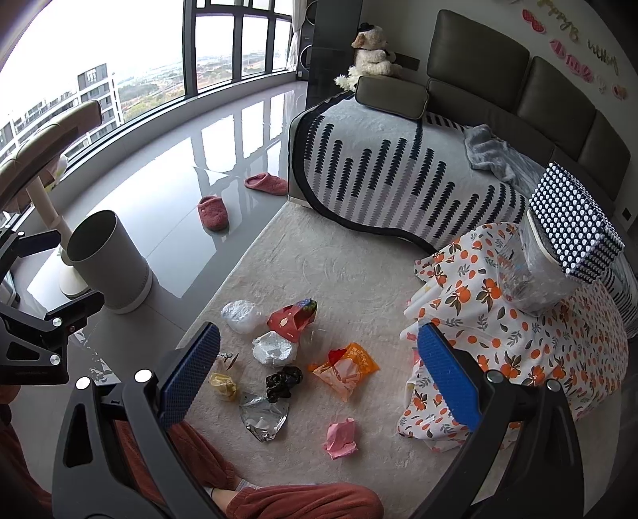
From where this photo was taken, how far away is pixel <354, 409>?
Answer:
About 57.2 cm
From where this photo was taken, how far away is pixel <132, 297>?
Answer:
About 63.9 cm
From where this photo was taken, how far away is pixel <253, 190>?
Answer:
About 113.7 cm
From where this photo was taken, how far away is pixel <365, 247>?
Answer:
About 95.7 cm
From where this photo was taken, how far away is pixel <248, 264>?
Answer:
About 84.2 cm
From where this photo was taken, how far away is pixel <245, 381>?
Answer:
About 59.2 cm
What depth would a depth sensor at the camera report for pixel <215, 183>?
Answer:
About 115.2 cm
